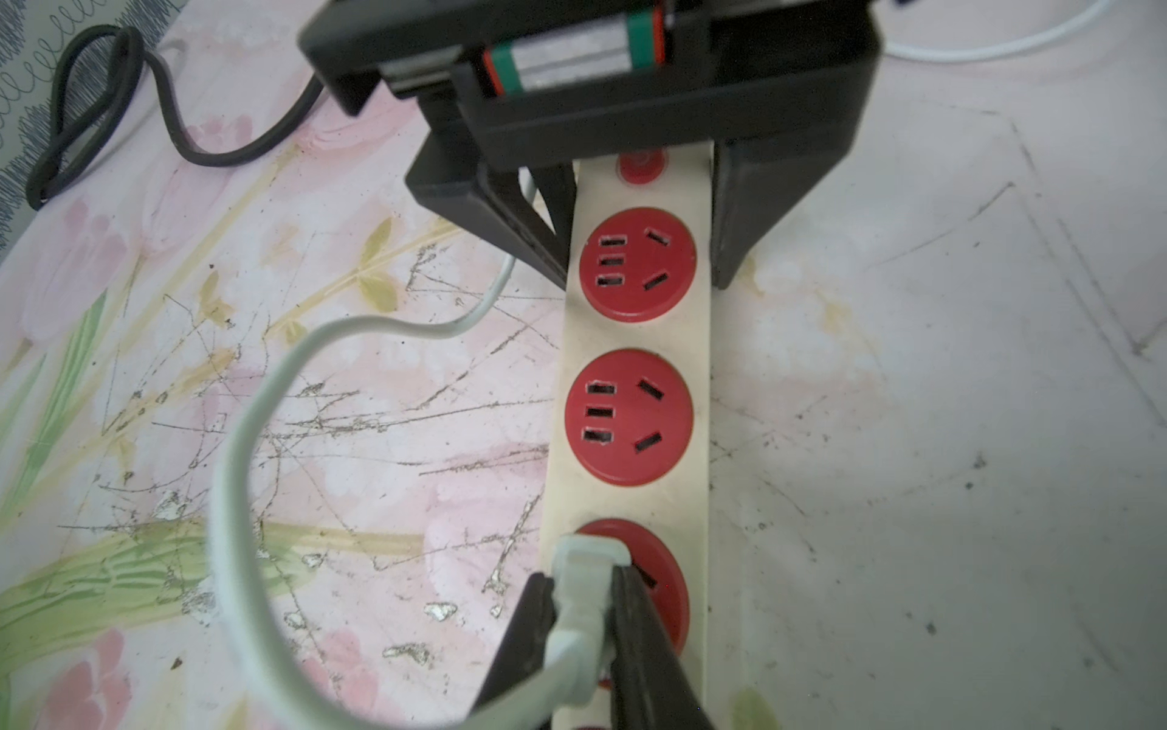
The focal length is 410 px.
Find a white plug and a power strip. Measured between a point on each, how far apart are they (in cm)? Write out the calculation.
White plug: pixel (585, 561), depth ~ 9.4 cm
Power strip: pixel (626, 404), depth ~ 12.0 cm
Offset across the image ~ 3.3 cm
Depth offset = 12.0 - 9.4 = 2.6 cm
Straight-line distance = sqrt(offset across the image**2 + depth offset**2) = sqrt(3.3**2 + 2.6**2) = 4.2 cm
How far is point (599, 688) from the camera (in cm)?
6.1
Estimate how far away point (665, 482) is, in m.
0.114
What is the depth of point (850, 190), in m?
0.150
